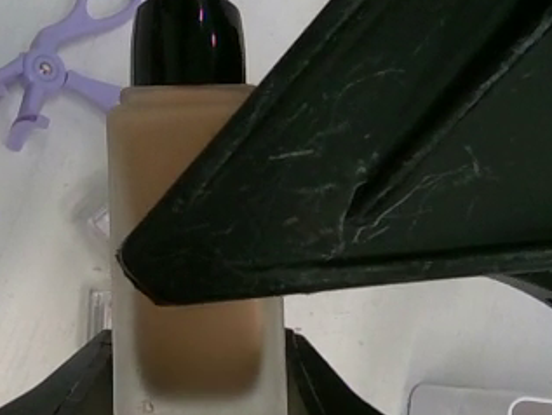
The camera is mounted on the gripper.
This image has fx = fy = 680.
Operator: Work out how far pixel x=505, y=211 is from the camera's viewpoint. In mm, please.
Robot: About 107 millimetres
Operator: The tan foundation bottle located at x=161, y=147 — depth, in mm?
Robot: About 124 millimetres
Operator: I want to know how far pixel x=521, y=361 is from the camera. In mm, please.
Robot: About 460 millimetres
